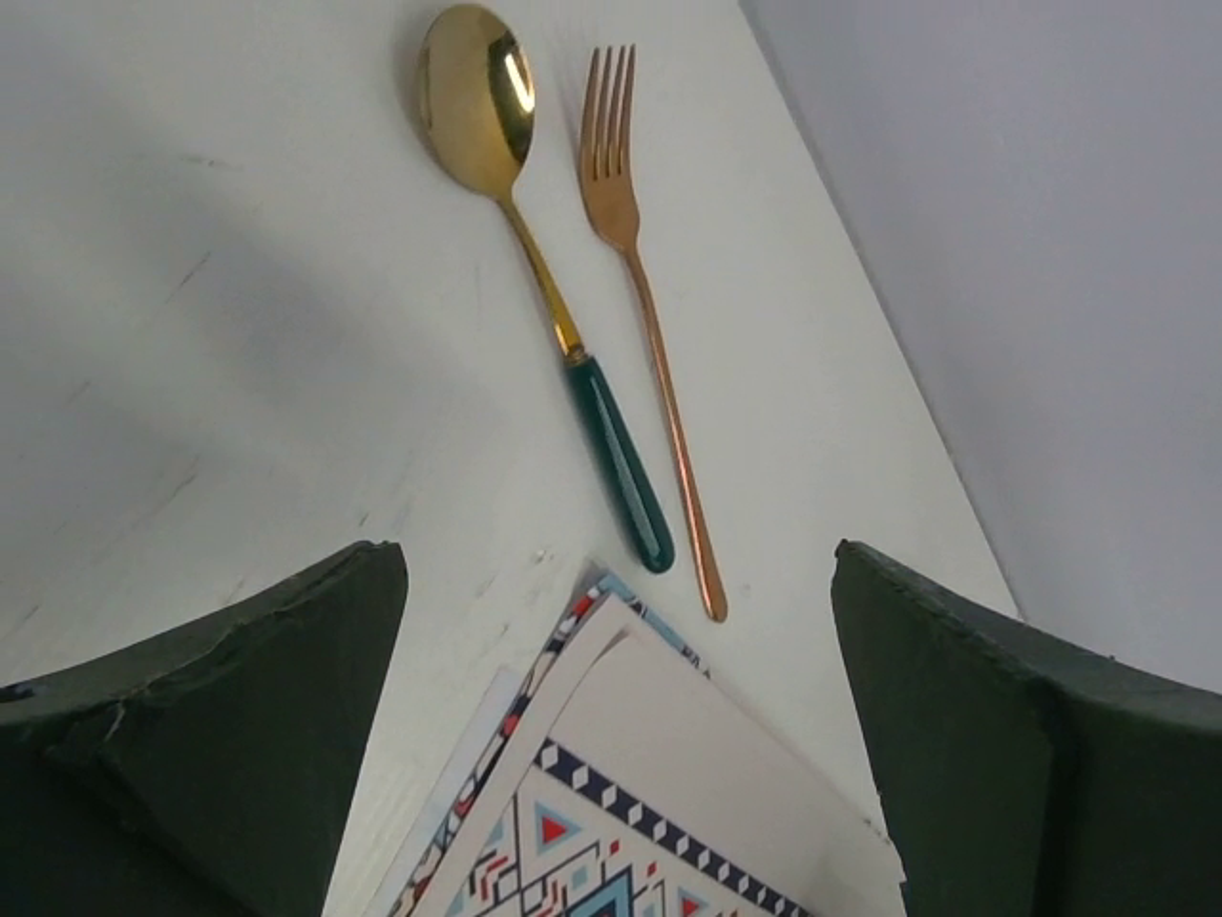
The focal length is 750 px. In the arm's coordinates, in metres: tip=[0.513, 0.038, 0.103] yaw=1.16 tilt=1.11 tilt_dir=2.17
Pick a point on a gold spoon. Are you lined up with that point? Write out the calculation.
Gold spoon: pixel (472, 75)
Going straight down, the gripper lands at: (399, 528)
Gap right in the image ≈ 0.012 m
Gap up in the image ≈ 0.122 m
Image right, in the arm's axes = (cos(yaw), sin(yaw)) = (cos(1.16), sin(1.16)) = (0.399, 0.917)
Image up, in the arm's axes = (-sin(yaw), cos(yaw)) = (-0.917, 0.399)
Move = gap right × image right + gap up × image up = 0.012 × (0.399, 0.917) + 0.122 × (-0.917, 0.399) = (-0.107, 0.060) m
New position = tip + move = (0.513, 0.038) + (-0.107, 0.060) = (0.406, 0.098) m
Length of the move = √((-0.107)² + 0.060²) = 0.123 m
Lined up (within 0.02 m)? 0.123 ≥ 0.02, so no
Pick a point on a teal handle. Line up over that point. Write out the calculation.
Teal handle: pixel (638, 507)
Going straight down, the gripper lands at: (399, 528)
Gap right in the image ≈ 0.086 m
Gap up in the image ≈ 0.003 m
Image right, in the arm's axes = (cos(yaw), sin(yaw)) = (cos(1.16), sin(1.16)) = (0.399, 0.917)
Image up, in the arm's axes = (-sin(yaw), cos(yaw)) = (-0.917, 0.399)
Move = gap right × image right + gap up × image up = 0.086 × (0.399, 0.917) + 0.003 × (-0.917, 0.399) = (0.032, 0.080) m
New position = tip + move = (0.513, 0.038) + (0.032, 0.080) = (0.545, 0.118) m
Length of the move = √(0.032² + 0.080²) = 0.086 m
Lined up before the move (within 0.02 m)? 0.086 ≥ 0.02, so no
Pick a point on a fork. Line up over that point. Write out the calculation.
Fork: pixel (604, 163)
Going straight down, the gripper lands at: (399, 528)
Gap right in the image ≈ 0.069 m
Gap up in the image ≈ 0.116 m
Image right, in the arm's axes = (cos(yaw), sin(yaw)) = (cos(1.16), sin(1.16)) = (0.399, 0.917)
Image up, in the arm's axes = (-sin(yaw), cos(yaw)) = (-0.917, 0.399)
Move = gap right × image right + gap up × image up = 0.069 × (0.399, 0.917) + 0.116 × (-0.917, 0.399) = (-0.079, 0.110) m
New position = tip + move = (0.513, 0.038) + (-0.079, 0.110) = (0.434, 0.148) m
Length of the move = √((-0.079)² + 0.110²) = 0.135 m
Lined up before the move (within 0.02 m)? 0.135 ≥ 0.02, so no
